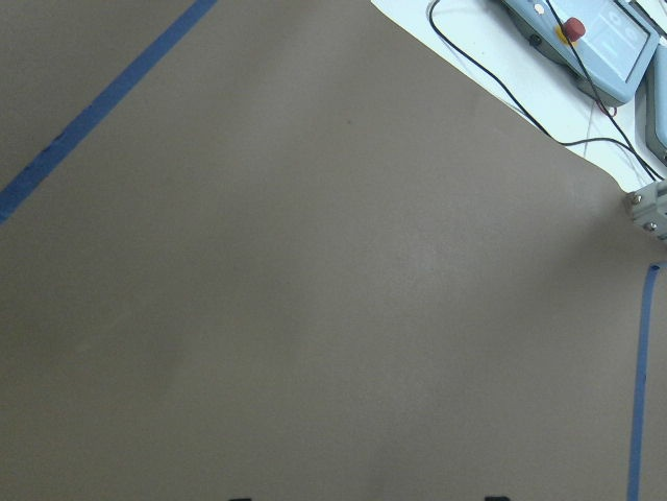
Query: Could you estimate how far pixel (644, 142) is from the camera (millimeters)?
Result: 677 mm
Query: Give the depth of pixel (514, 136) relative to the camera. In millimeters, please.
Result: 393 mm
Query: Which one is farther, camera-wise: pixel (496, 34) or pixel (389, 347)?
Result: pixel (496, 34)
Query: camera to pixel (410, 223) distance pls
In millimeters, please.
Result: 316 mm
